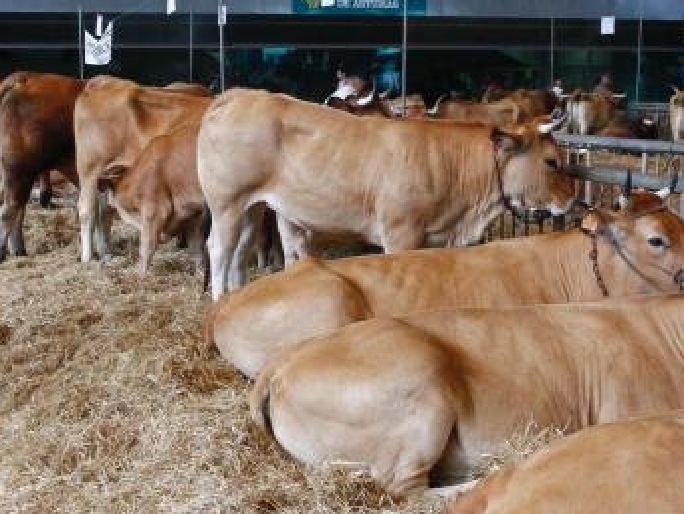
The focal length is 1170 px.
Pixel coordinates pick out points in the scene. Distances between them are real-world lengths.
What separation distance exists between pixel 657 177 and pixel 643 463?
4.05m

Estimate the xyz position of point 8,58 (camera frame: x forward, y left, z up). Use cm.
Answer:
(2317, 674, 401)

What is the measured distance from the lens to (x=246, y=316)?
5.55 metres

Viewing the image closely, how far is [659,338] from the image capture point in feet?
14.6

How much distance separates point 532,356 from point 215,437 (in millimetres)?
1291

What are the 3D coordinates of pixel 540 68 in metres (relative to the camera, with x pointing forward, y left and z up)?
(25.85, -4.33, 4.14)

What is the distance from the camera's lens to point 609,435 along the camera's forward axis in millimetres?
2994

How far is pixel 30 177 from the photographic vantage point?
417 inches

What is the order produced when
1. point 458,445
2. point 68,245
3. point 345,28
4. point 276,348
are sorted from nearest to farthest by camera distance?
point 458,445 → point 276,348 → point 68,245 → point 345,28

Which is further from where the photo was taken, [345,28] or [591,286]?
[345,28]

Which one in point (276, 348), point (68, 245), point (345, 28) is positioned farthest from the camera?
point (345, 28)

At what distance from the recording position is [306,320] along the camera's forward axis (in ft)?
17.5

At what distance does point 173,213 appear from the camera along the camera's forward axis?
9.21 m

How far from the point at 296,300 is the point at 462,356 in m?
1.30

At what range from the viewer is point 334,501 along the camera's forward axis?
393 cm

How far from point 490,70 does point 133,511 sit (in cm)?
2259

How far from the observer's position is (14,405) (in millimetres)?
5899

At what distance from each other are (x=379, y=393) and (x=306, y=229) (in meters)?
4.08

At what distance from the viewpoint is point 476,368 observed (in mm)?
4286

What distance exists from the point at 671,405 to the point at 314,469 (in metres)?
1.31

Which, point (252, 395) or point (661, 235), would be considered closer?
point (252, 395)

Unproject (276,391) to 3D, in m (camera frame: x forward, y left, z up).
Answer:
(4.43, 0.25, -0.50)

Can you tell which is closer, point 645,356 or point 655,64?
point 645,356
